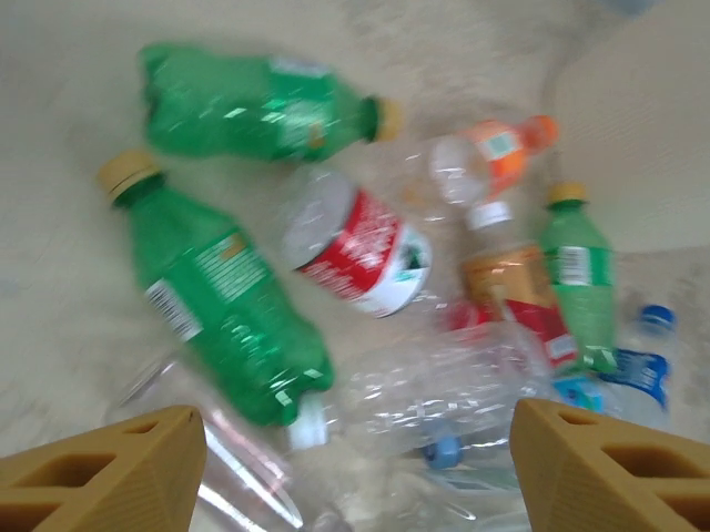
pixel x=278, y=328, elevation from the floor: 56 millimeters.
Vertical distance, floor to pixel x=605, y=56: 64 millimeters.
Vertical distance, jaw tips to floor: 184 millimeters.
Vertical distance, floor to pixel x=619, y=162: 67 millimeters.
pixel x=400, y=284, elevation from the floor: 63 millimeters.
